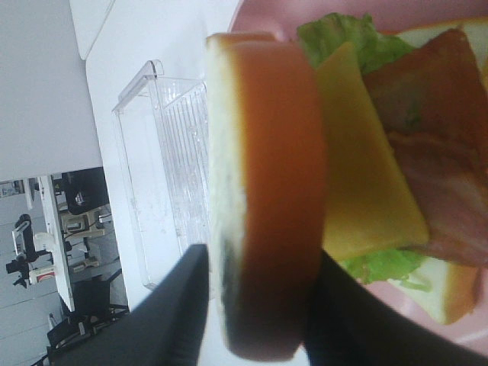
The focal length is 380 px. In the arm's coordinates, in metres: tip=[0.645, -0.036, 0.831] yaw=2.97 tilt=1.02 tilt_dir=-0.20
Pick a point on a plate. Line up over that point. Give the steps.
Plate: at (278, 17)
Going straight down, the gripper lands at: (363, 224)
Error right in the picture ≈ -0.092 m
Error up in the picture ≈ 0.078 m
Picture right, in the arm's axes = (cos(yaw), sin(yaw)) = (cos(2.97), sin(2.97)) = (-0.985, 0.171)
Picture up, in the arm's axes = (-sin(yaw), cos(yaw)) = (-0.171, -0.985)
Move = error right · picture right + error up · picture up = -0.092 · (-0.985, 0.171) + 0.078 · (-0.171, -0.985) = (0.077, -0.093) m
Target = tip + move = (0.645, -0.036) + (0.077, -0.093) = (0.722, -0.129) m
Distance to move = √(0.077² + (-0.093)²) = 0.121 m
Lined up before the move (within 0.02 m)? 0.121 ≥ 0.02, so no
